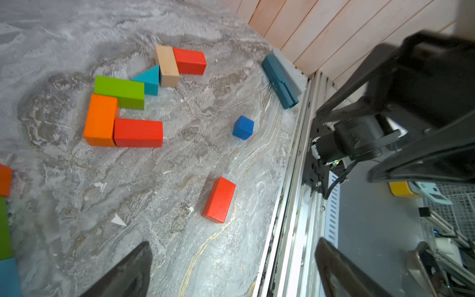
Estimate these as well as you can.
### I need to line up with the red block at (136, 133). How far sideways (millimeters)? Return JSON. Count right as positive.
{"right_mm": -132}

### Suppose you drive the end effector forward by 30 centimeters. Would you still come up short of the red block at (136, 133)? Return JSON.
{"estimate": false}

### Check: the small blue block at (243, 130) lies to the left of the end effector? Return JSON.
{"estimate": false}

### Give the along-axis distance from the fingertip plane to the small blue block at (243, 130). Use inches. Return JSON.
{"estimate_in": 9.3}

